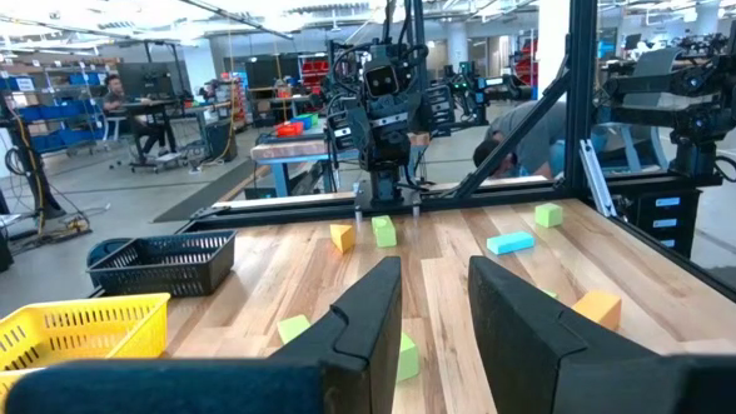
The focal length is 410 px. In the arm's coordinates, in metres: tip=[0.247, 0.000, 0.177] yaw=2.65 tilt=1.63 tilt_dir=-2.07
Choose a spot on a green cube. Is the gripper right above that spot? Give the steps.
Green cube: at (409, 354)
Spot straight below the gripper: below the picture
Error right in the picture ≈ -0.018 m
Error up in the picture ≈ 0.199 m
Picture right, in the arm's axes = (cos(yaw), sin(yaw)) = (cos(2.65), sin(2.65)) = (-0.882, 0.472)
Picture up, in the arm's axes = (-sin(yaw), cos(yaw)) = (-0.472, -0.882)
Move = error right · picture right + error up · picture up = -0.018 · (-0.882, 0.472) + 0.199 · (-0.472, -0.882) = (-0.078, -0.184) m
Target = tip + move = (0.247, 0.000) + (-0.078, -0.184) = (0.169, -0.184) m
Distance to move = √((-0.078)² + (-0.184)²) = 0.200 m
Lined up (within 0.02 m)? 0.200 ≥ 0.02, so no
